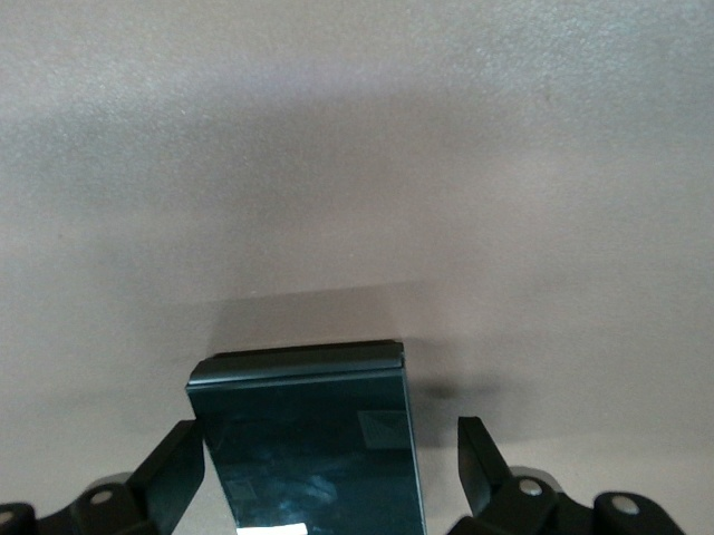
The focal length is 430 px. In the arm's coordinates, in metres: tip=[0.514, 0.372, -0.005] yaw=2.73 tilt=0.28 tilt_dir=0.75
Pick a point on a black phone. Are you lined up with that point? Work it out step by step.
Black phone: pixel (307, 446)
Where the gripper would land: (331, 426)
Error right in the image: about -0.004 m
Error up in the image: about 0.011 m, after correcting for the viewing angle (in raw pixels, the point is below the landing spot)
Image right, in the arm's axes = (cos(yaw), sin(yaw)) = (cos(2.73), sin(2.73)) = (-0.916, 0.400)
Image up, in the arm's axes = (-sin(yaw), cos(yaw)) = (-0.400, -0.916)
Move = error right * image right + error up * image up = -0.004 * (-0.916, 0.400) + 0.011 * (-0.400, -0.916) = (-0.001, -0.012) m
Target = tip + move = (0.514, 0.372) + (-0.001, -0.012) = (0.513, 0.360) m
Length of the move = sqrt((-0.001)^2 + (-0.012)^2) = 0.012 m
Lined up (within 0.02 m)? 0.012 < 0.02, so yes
